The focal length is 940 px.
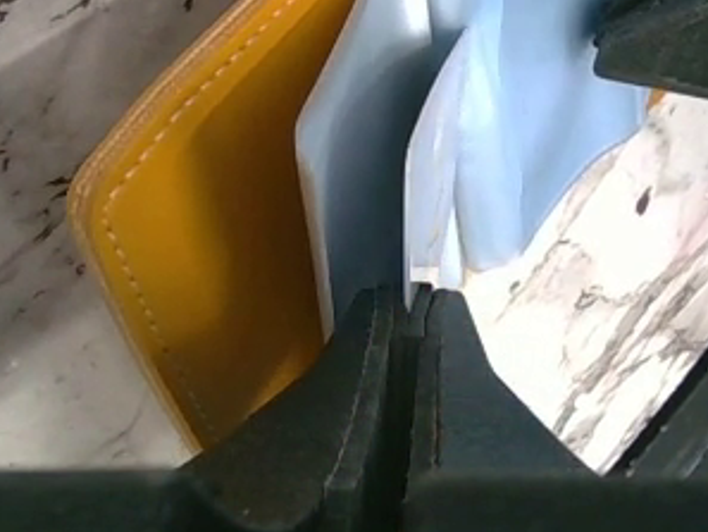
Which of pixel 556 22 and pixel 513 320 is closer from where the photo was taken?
pixel 556 22

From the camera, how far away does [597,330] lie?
0.966 feet

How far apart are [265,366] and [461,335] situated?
0.05 metres

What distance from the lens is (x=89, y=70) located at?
12.7 centimetres

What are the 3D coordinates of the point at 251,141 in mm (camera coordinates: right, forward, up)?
(-14, 132, 17)

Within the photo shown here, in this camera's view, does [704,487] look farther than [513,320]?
No

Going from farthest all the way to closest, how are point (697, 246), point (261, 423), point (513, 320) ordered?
point (697, 246)
point (513, 320)
point (261, 423)

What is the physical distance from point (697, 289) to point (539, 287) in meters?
0.12

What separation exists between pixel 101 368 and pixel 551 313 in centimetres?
14.6

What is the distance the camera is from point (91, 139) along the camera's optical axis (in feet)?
0.43

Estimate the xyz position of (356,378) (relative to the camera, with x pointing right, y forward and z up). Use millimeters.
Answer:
(0, 104, -12)

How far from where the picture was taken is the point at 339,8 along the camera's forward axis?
137 mm

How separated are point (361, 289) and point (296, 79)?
3.2 cm

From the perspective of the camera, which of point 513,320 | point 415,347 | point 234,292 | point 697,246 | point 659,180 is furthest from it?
point 697,246

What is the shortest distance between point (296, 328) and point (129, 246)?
0.04 m

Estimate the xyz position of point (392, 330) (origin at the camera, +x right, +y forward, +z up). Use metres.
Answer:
(0.005, 0.121, -0.008)

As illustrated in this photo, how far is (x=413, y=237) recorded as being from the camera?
14.1 cm

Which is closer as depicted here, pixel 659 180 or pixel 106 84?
pixel 106 84

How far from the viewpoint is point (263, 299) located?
5.83 inches

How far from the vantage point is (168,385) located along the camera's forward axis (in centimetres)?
13.6

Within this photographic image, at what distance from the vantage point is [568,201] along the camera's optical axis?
23.9cm

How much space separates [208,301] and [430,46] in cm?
5.6

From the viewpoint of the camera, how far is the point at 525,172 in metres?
0.19
